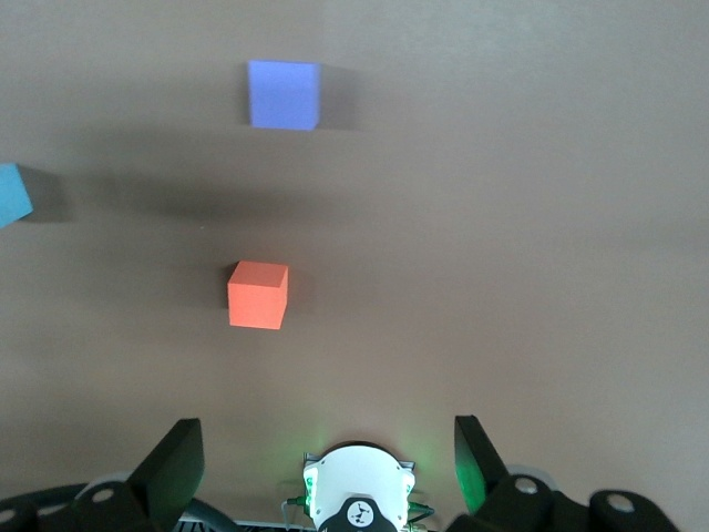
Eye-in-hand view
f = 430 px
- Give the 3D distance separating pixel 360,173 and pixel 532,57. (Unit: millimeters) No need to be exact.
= 214
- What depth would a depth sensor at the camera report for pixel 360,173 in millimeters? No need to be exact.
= 496
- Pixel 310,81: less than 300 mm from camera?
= no
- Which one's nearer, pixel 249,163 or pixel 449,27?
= pixel 449,27
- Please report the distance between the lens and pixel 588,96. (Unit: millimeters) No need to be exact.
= 450
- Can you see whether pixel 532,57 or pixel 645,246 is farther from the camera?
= pixel 645,246
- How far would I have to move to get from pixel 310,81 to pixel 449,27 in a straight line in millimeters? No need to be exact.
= 153
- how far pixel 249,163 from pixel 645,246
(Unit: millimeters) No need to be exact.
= 490
